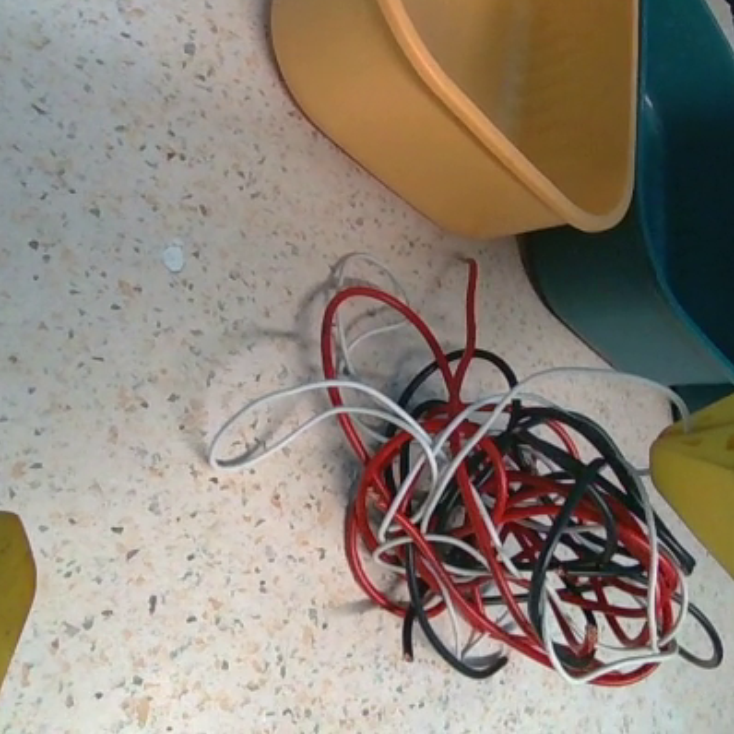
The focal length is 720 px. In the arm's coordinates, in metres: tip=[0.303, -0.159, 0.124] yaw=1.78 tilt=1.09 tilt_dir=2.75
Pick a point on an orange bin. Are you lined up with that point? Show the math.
Orange bin: pixel (340, 54)
Spot straight below the gripper: (30, 547)
Gap right in the picture: about 0.054 m
Gap up in the picture: about 0.148 m
Picture right, in the arm's axes = (cos(yaw), sin(yaw)) = (cos(1.78), sin(1.78)) = (-0.208, 0.978)
Picture up, in the arm's axes = (-sin(yaw), cos(yaw)) = (-0.978, -0.208)
Move = gap right * picture right + gap up * picture up = 0.054 * (-0.208, 0.978) + 0.148 * (-0.978, -0.208) = (-0.156, 0.022) m
Goal = tip + move = (0.303, -0.159) + (-0.156, 0.022) = (0.147, -0.137) m
Length of the move = sqrt((-0.156)^2 + 0.022^2) = 0.158 m
Lined up (within 0.02 m)? 0.158 >= 0.02, so no
